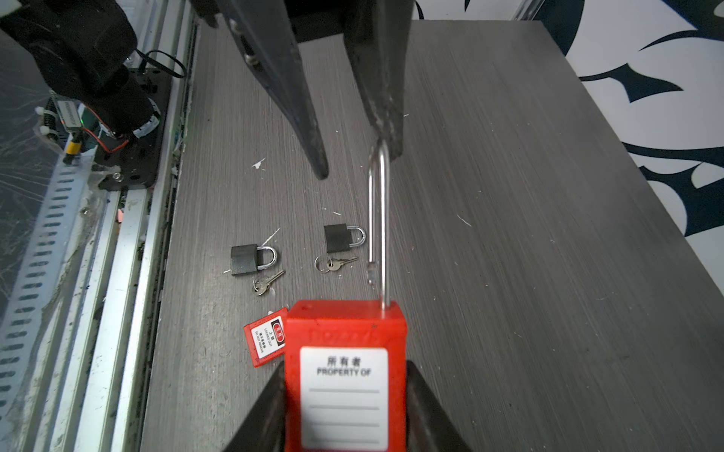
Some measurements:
### Does the surface at 206,108 lie farther from the camera than the surface at 539,301?
yep

### What's the 3D distance the surface at 539,301 to the surface at 643,114?
approximately 38.6 cm

### Camera-to-surface at 643,114 range?
approximately 42.4 cm

### Who's closer to the camera, the surface at 175,103 or the surface at 640,367?
the surface at 640,367

### So how far away from us is the surface at 413,317 in this picture?
approximately 29.1 cm

### Report the point-to-point distance between the surface at 175,103 and the surface at 640,367.
approximately 68.1 cm

